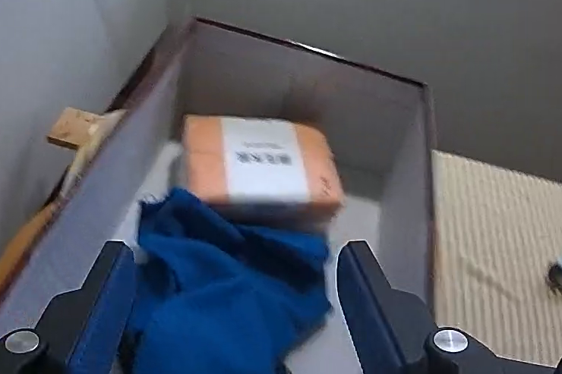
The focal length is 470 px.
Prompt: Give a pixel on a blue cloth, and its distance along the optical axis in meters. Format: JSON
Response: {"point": [215, 340], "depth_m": 0.205}

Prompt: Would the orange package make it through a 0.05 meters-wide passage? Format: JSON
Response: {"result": false}

